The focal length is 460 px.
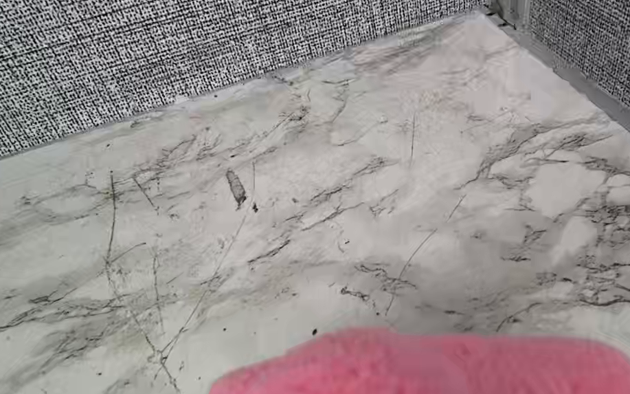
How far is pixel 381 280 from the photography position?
0.28 meters

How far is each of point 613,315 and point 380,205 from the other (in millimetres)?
162

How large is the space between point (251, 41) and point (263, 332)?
0.29 meters

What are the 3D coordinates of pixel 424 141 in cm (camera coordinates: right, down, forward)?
(9.1, -4.2, 36.7)

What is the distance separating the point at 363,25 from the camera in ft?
1.56

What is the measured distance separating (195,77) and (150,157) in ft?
0.32

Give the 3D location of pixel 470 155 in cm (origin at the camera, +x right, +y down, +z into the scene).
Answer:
(12.2, -3.0, 34.3)

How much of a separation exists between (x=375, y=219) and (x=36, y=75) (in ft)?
1.14

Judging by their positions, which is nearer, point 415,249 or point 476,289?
point 476,289

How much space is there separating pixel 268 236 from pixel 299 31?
0.745 ft

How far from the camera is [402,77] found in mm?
436

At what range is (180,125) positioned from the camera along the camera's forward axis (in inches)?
18.23

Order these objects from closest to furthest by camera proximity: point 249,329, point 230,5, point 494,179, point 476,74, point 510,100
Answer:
point 249,329 < point 494,179 < point 510,100 < point 476,74 < point 230,5

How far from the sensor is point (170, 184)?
0.40 m

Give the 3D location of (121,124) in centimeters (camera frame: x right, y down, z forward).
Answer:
(-18.6, -6.6, 48.9)

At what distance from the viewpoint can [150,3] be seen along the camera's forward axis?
0.44 metres

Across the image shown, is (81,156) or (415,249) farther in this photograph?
(81,156)

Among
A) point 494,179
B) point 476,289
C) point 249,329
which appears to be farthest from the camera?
point 494,179

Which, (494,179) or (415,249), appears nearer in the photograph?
(415,249)

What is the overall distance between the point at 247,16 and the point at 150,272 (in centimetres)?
24.7

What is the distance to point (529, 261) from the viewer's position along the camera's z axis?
26.6cm

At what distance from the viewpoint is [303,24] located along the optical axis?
469 millimetres

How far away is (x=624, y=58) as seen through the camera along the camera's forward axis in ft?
1.31
